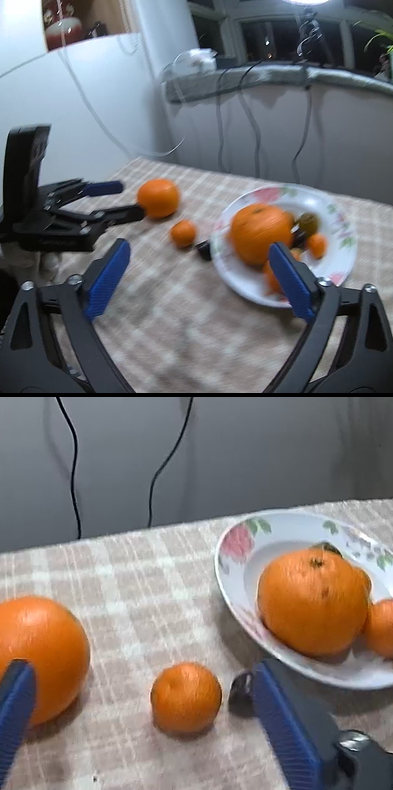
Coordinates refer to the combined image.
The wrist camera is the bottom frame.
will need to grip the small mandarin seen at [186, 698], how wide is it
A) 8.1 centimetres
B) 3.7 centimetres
B
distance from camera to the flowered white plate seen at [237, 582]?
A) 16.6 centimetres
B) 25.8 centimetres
B
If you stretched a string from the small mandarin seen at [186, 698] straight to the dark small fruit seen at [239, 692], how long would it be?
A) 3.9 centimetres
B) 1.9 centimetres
A
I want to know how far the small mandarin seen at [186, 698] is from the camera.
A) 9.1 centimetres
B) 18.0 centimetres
B
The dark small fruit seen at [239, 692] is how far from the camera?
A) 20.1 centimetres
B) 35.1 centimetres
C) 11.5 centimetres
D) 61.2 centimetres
A
